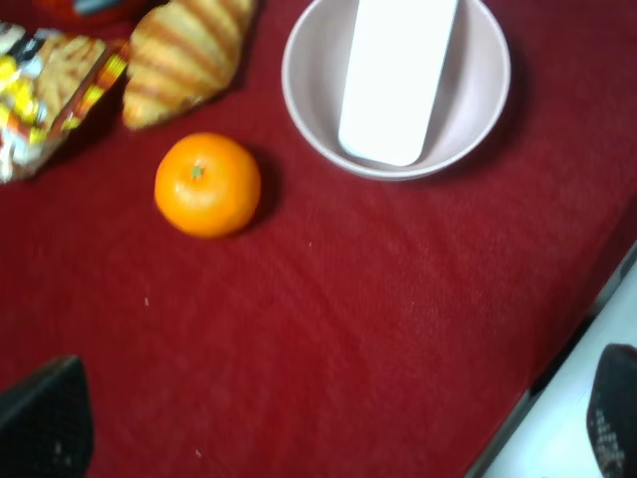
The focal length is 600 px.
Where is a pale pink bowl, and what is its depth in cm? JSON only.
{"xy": [300, 90], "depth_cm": 42.9}
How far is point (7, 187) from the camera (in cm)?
48.5
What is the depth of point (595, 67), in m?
0.47
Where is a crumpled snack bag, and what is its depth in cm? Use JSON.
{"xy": [45, 81], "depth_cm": 45.9}
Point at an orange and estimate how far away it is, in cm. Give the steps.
Pixel: (207, 183)
Opposite edges: (160, 165), (257, 206)
Size in pixels = √((257 − 160)² + (206 − 165)²) = 105 px
Physical size ≈ 7.4 cm
Distance from the camera = focal length × physical size ÷ size in pixels = 600 × 7.4 ÷ 105 = 42.3 cm
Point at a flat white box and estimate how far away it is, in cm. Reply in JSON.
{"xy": [397, 75], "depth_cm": 41.8}
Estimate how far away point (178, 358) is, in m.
0.45
